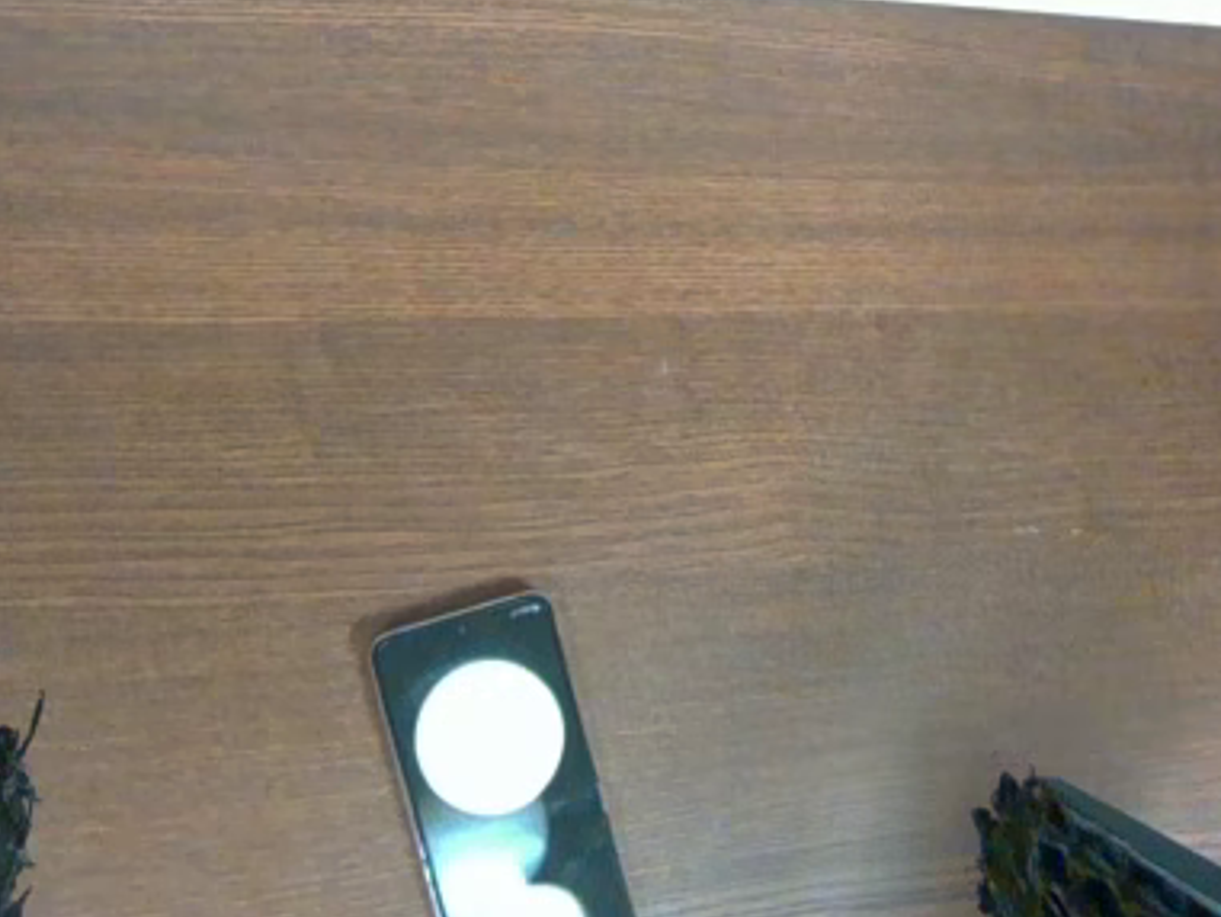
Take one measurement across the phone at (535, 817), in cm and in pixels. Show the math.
Actual size ≈ 7.0 cm
Edge pixels: (421, 849), (600, 800)
Apparent size = √((600 − 421)² + (849 − 800)²) = 186 px
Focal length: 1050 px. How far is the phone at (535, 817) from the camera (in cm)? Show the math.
Depth = focal length × actual size ÷ apparent size = 1050 × 7.0 ÷ 186 = 39.5 cm
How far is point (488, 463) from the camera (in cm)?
40.7
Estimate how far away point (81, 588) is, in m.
0.37
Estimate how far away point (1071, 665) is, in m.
0.46
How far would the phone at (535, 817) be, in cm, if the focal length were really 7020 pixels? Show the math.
Depth = focal length × actual size ÷ apparent size = 7020 × 7.0 ÷ 186 = 264.2 cm
